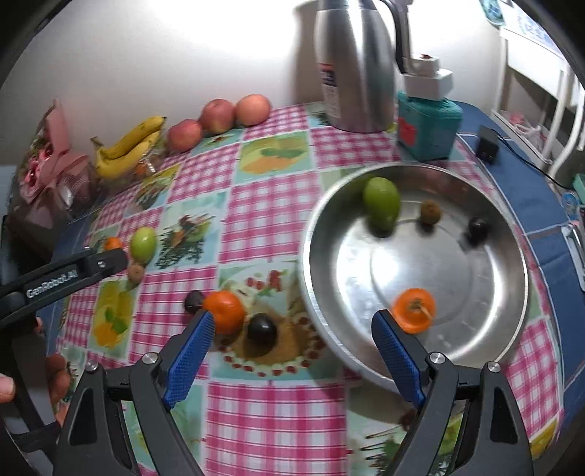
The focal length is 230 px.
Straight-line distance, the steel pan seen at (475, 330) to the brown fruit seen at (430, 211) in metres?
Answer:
0.126
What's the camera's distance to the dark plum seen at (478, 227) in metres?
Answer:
0.175
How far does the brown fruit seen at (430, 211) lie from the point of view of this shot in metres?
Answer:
0.194
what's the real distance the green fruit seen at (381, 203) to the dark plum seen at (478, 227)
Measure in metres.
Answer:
0.115
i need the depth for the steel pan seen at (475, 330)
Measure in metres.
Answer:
0.143
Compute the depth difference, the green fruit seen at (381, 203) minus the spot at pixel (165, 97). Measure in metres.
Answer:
-0.164
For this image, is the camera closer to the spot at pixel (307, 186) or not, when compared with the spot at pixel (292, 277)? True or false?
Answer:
False.
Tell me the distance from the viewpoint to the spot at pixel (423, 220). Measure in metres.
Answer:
0.202
